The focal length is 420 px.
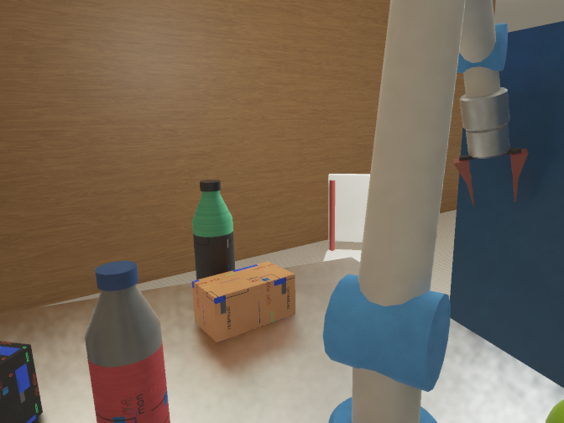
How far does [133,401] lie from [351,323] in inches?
7.08

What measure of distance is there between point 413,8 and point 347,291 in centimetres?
20.8

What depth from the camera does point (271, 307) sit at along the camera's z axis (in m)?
0.581

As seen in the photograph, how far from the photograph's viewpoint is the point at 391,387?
0.994 feet

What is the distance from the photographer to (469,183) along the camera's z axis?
0.755 metres

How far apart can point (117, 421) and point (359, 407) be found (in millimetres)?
188

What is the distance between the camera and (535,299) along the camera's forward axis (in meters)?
0.758

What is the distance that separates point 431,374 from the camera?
0.293 m

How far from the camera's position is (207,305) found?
54.6 cm

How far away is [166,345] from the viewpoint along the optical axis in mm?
540

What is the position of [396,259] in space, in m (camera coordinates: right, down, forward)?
(0.081, 0.034, 0.294)

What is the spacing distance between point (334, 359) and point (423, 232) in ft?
0.396

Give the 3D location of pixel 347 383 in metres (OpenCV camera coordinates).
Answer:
(0.071, 0.185, 0.451)

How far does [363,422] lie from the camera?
32.2 centimetres

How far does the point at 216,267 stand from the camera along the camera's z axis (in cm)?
61.8

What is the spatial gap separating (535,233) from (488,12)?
428mm

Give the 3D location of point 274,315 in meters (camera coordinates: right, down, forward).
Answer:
(-0.009, 0.144, 0.587)

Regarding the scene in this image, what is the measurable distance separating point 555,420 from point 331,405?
0.193 m
